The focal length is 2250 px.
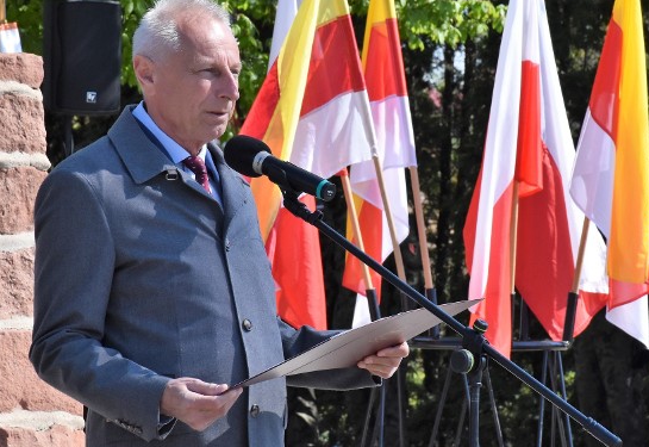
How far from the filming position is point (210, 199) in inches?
169

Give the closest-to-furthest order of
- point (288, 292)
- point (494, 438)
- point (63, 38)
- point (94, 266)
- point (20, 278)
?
point (94, 266), point (20, 278), point (63, 38), point (288, 292), point (494, 438)

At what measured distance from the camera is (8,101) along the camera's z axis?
4832 mm

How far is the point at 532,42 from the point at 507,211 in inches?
37.3

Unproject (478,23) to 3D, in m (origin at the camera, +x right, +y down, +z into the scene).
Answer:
(1.12, -1.46, 16.38)

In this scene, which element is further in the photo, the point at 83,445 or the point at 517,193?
the point at 517,193

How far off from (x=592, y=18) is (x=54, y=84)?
9240mm

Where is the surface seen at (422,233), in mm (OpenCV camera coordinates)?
(421, 41, 9698)

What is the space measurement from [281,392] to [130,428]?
1.74 ft

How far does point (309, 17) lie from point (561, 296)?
5.83ft

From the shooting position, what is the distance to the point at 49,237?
4.03 meters

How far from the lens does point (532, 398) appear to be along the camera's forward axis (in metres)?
17.0

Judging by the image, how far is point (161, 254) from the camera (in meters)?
4.12

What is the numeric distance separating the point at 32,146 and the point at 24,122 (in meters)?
0.05

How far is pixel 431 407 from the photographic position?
18.0 meters

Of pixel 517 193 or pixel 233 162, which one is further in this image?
pixel 517 193

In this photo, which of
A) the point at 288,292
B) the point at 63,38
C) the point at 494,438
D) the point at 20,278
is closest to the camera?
the point at 20,278

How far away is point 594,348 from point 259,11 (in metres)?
3.70

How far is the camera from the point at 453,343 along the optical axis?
8.28m

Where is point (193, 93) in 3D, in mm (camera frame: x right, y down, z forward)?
(-249, -247, 4277)

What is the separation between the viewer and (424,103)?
1849 cm

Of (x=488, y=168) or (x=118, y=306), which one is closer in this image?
(x=118, y=306)

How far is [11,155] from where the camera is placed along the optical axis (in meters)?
4.81
